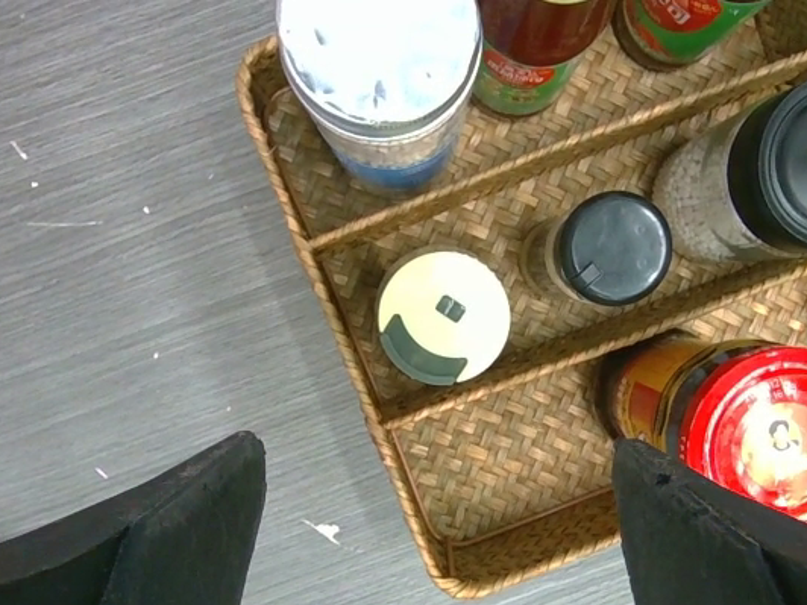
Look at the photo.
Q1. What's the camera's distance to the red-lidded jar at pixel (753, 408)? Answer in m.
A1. 0.210 m

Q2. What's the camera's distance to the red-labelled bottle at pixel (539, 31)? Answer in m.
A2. 0.221 m

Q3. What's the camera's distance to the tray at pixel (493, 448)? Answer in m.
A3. 0.348 m

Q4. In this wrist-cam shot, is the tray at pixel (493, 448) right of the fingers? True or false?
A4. true

